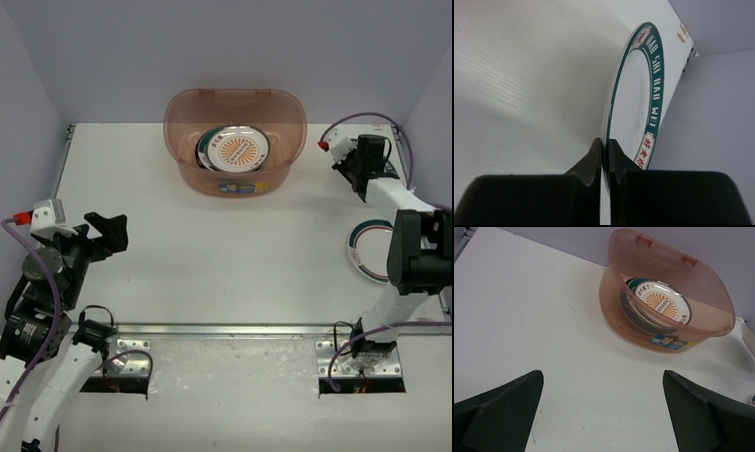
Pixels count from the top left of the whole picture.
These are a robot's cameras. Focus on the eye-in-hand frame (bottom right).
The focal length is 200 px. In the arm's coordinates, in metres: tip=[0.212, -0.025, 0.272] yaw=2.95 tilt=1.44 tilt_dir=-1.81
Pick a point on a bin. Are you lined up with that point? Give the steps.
Bin: pixel (616, 309)
Where the gripper would land if it went straight down: (549, 433)
Offset right in the picture ≈ 0.121 m
Offset up in the picture ≈ 0.315 m
Picture right, in the arm's axes = (cos(yaw), sin(yaw)) = (cos(2.95), sin(2.95)) = (-0.982, 0.190)
Picture up, in the arm's axes = (-sin(yaw), cos(yaw)) = (-0.190, -0.982)
Move = offset right × picture right + offset up × picture up = 0.121 × (-0.982, 0.190) + 0.315 × (-0.190, -0.982) = (-0.179, -0.286) m
Target = tip + move = (0.212, -0.025) + (-0.179, -0.286) = (0.033, -0.311) m
Distance to move = √((-0.179)² + (-0.286)²) = 0.337 m
Lined up (within 0.02 m)? 0.337 ≥ 0.02, so no
